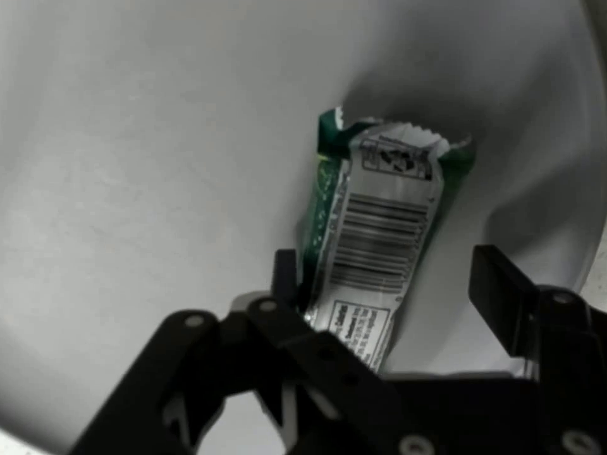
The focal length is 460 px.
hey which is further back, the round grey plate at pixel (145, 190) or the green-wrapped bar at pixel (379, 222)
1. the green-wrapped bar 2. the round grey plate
2
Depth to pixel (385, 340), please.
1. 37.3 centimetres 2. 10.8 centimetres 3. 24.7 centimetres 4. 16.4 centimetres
4
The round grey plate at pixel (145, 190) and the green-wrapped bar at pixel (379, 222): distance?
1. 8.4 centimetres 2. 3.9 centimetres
1
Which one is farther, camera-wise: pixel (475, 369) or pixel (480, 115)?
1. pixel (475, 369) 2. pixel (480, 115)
1
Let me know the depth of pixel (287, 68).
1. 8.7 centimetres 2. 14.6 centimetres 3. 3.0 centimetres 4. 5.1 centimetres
2
